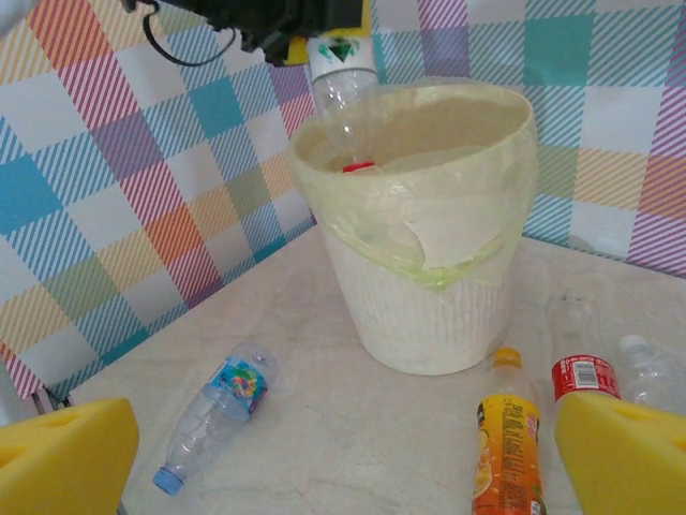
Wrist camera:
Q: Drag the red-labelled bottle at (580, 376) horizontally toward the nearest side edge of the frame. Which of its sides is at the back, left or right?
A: left
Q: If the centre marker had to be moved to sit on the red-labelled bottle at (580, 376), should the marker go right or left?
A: right
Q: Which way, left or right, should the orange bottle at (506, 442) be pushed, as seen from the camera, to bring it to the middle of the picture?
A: left
